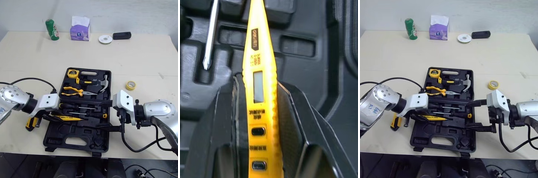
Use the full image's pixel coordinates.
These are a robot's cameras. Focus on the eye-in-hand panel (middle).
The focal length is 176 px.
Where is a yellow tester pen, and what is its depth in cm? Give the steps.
Location: (258, 92)
Endpoints: (243, 82), (276, 80)
Size in the image = √((276 − 243)² + (82 − 80)²) = 33 px
Real size ≈ 1.7 cm
Distance from the camera = focal length × real size ÷ size in the image = 176 × 1.7 ÷ 33 = 9.1 cm
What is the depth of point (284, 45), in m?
0.113
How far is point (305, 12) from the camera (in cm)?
11.7
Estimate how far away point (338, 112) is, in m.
0.099
